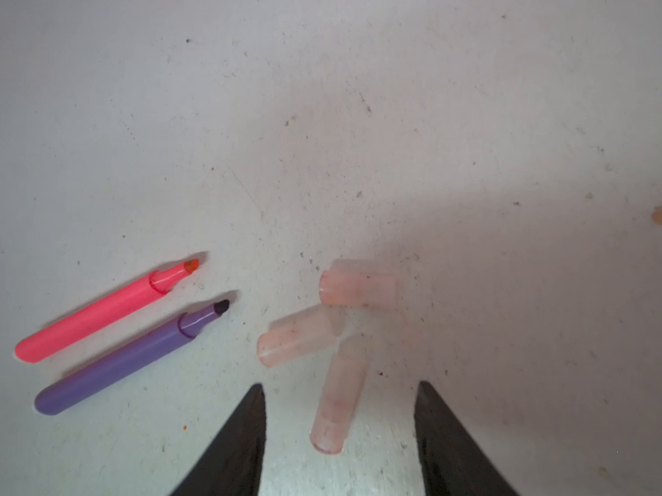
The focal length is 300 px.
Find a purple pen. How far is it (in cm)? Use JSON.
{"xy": [170, 336], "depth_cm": 15.3}
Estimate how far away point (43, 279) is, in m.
0.20
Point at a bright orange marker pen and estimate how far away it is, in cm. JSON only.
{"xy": [152, 286], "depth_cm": 16.3}
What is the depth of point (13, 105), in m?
0.24
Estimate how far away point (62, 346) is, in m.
0.17
